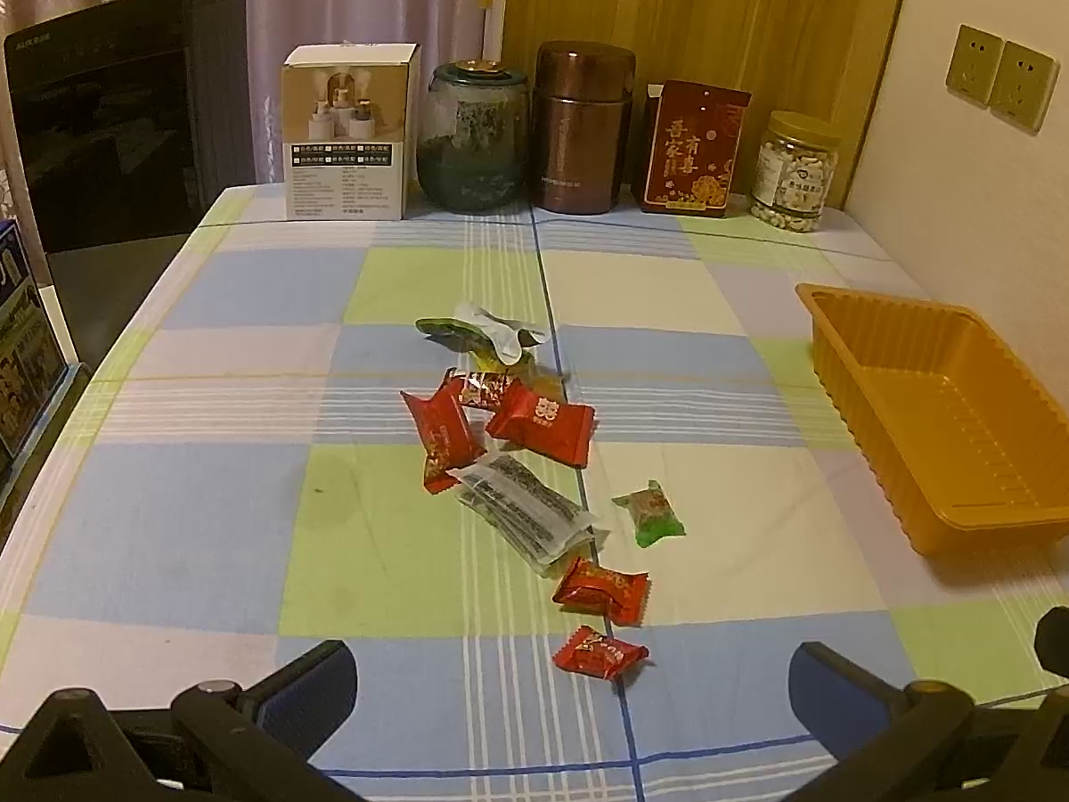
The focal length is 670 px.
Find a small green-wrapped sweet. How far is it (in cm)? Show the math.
Location: (650, 512)
Endpoints: (635, 491), (662, 539)
Span in pixels = √((662 − 635)² + (539 − 491)²) = 55 px
Real span ≈ 3.3 cm
Depth = focal length × real span ÷ span in pixels = 670 × 3.3 ÷ 55 = 40.2 cm
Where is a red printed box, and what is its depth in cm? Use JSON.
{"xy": [695, 151], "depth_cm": 69.1}
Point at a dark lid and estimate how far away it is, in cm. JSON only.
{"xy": [476, 72], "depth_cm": 60.4}
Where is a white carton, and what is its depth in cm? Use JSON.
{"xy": [349, 136], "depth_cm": 59.2}
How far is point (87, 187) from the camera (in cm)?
71.1
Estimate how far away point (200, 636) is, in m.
0.308
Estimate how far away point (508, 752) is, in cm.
29.3
